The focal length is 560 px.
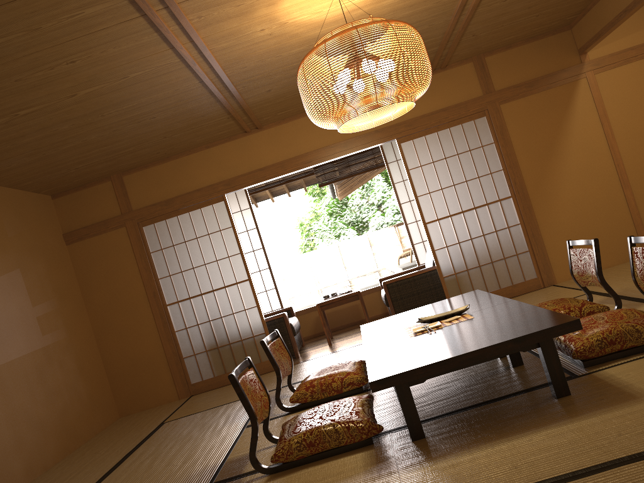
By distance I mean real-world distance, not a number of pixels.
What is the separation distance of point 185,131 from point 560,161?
3.78 m

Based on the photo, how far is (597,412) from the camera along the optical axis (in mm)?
2333

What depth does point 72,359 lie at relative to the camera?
542cm

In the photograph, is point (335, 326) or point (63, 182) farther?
point (335, 326)

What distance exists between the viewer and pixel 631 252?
10.8ft

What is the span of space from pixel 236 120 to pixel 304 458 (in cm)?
355

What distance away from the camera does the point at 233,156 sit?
5.91 meters

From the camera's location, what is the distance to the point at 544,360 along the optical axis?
8.63 ft

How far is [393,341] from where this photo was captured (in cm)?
340

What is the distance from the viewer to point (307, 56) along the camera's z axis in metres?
3.18

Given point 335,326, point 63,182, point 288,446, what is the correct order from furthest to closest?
point 335,326, point 63,182, point 288,446

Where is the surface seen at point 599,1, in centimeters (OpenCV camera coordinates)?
(253, -229, 509)

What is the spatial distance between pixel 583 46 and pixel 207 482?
5302 mm

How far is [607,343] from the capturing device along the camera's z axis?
2889mm

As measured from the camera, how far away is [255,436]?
2821 millimetres

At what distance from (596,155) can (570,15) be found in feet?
4.59

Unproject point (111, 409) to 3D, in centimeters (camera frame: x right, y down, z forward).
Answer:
(-221, 164, 585)

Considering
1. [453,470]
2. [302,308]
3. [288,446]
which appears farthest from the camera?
[302,308]

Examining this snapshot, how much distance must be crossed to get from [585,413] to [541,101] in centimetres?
422

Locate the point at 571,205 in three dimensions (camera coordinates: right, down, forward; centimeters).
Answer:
(257, -49, 574)

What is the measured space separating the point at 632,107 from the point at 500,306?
11.7 feet

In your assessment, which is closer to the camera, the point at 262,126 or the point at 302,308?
the point at 262,126
